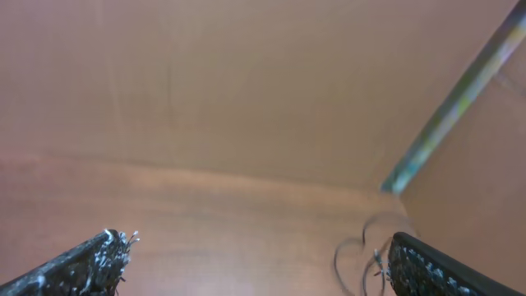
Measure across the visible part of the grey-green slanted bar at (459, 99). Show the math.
Real size ≈ 6.0 cm
Edge pixels: (450, 92), (469, 106)
Apparent size = √((469 - 450)² + (106 - 92)²) = 24 px
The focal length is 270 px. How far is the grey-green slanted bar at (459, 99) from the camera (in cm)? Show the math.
Distance = focal length · real size / apparent size = 270 · 6.0 / 24 = 67.5 cm
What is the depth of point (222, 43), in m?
0.578
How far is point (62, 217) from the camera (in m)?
0.641
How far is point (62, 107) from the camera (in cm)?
68.6
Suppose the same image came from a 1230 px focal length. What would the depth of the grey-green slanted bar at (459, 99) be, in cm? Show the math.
Distance = focal length · real size / apparent size = 1230 · 6.0 / 24 = 307.5 cm
